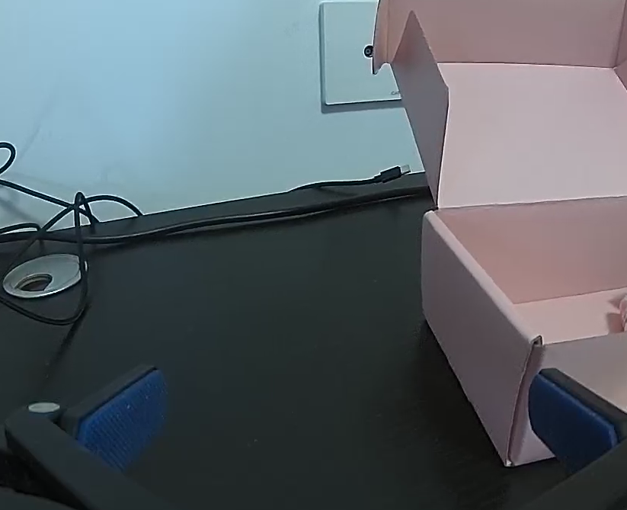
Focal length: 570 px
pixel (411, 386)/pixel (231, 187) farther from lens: pixel (231, 187)
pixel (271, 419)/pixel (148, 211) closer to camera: pixel (271, 419)
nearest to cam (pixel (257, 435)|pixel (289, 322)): pixel (257, 435)
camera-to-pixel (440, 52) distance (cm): 32.9
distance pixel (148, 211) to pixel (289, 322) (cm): 22.1
